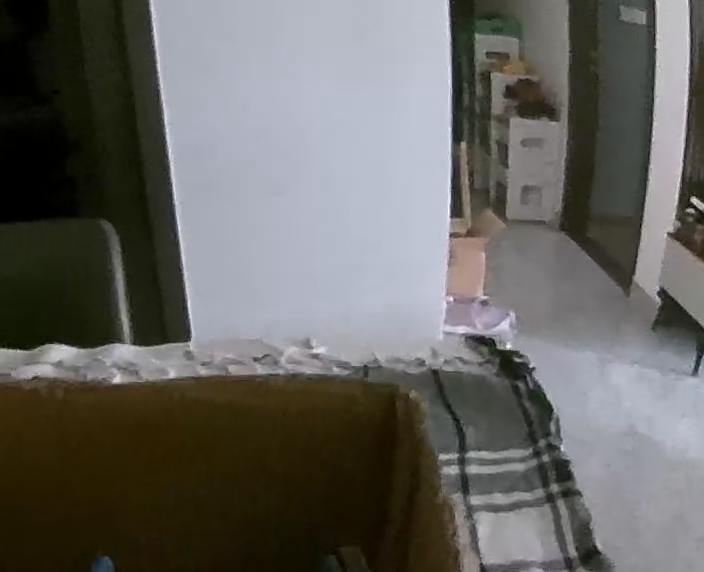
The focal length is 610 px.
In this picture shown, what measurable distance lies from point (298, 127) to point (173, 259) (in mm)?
410

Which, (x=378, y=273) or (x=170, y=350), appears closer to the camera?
(x=170, y=350)

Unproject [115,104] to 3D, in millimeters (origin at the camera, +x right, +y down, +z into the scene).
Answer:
(-530, -445, 1329)

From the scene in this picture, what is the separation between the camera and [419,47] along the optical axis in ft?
3.979

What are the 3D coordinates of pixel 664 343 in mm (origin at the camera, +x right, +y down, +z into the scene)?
(1243, 167, 2196)

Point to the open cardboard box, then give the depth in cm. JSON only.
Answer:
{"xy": [179, 451], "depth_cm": 24.0}

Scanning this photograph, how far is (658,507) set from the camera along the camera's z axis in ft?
4.527

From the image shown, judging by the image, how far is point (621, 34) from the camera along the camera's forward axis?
8.519 feet

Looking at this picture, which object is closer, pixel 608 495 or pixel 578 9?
pixel 608 495

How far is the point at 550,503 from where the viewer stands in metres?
0.379

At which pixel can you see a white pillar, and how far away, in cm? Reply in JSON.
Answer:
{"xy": [289, 43], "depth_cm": 118.9}

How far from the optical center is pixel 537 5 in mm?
3394

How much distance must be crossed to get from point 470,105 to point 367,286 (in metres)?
2.726

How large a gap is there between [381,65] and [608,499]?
3.765ft

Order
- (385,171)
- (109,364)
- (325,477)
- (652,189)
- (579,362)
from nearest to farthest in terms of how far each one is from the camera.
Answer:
(325,477), (109,364), (385,171), (579,362), (652,189)

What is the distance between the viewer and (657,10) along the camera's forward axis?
209.4 centimetres

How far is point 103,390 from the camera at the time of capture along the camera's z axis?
0.754 feet

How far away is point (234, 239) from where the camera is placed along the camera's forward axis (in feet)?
4.404

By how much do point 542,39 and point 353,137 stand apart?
8.870 feet
